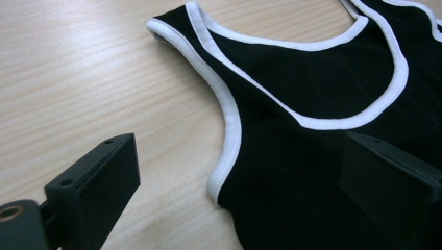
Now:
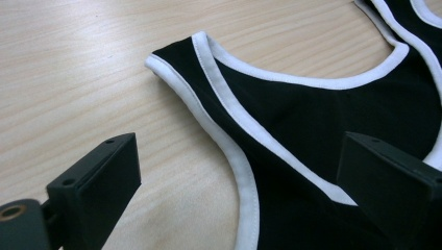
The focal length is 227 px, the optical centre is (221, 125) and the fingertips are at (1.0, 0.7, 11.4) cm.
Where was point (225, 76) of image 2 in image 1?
[214, 39]
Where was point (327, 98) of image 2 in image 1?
[300, 56]
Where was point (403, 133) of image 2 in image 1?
[362, 83]
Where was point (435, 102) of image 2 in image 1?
[388, 60]
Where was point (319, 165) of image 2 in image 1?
[293, 102]
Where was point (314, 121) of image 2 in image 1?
[288, 72]
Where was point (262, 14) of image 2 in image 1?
out of view
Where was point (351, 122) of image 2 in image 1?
[319, 74]
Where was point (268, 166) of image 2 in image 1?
[251, 97]
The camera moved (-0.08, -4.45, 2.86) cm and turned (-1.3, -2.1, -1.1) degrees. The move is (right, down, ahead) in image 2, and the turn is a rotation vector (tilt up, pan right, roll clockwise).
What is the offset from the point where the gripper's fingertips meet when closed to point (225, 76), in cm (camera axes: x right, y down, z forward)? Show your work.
In image 1: (214, 39)
Lens distortion: small
Corrected for the turn = (214, 39) rotated by (1.3, 2.1, 1.1) degrees = (224, 33)
Parallax in y = 33 - 76 = -43 px
Pixels from centre = 33 - 125 = -92 px
Depth = (focal length * move down - pixels from centre * move ahead) / parallax = (227 * (-4.45) - (-92) * 2.86) / (-43) = (-1010.15 - (-263.12)) / (-43) = -747.03 / (-43) = 17.4 cm
Right of the camera = (x - centre x) * depth / focal length = (225 - 221) * 17.4 / 227 = 0.3 cm
Down from the camera = (y - centre y) * depth / focal length = (76 - 125) * 17.4 / 227 = -3.8 cm
Offset = (right, down, depth) - fingertips = (0.3, -3.8, 17.4) - (1.0, 0.7, 11.4) = (-0.7, -4.5, 6.0) cm
Between the fingers? no
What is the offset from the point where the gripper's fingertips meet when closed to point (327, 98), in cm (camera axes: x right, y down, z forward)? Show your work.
In image 1: (300, 56)
Lens distortion: small
Corrected for the turn = (300, 56) rotated by (1.3, 2.1, 1.1) degrees = (311, 51)
Parallax in y = 51 - 98 = -47 px
Pixels from centre = 51 - 125 = -74 px
Depth = (focal length * move down - pixels from centre * move ahead) / parallax = (227 * (-4.45) - (-74) * 2.86) / (-47) = (-1010.15 - (-211.64)) / (-47) = -798.51 / (-47) = 17.0 cm
Right of the camera = (x - centre x) * depth / focal length = (327 - 221) * 17.0 / 227 = 7.9 cm
Down from the camera = (y - centre y) * depth / focal length = (98 - 125) * 17.0 / 227 = -2.0 cm
Offset = (right, down, depth) - fingertips = (7.9, -2.0, 17.0) - (1.0, 0.7, 11.4) = (6.9, -2.7, 5.6) cm
Between the fingers? no
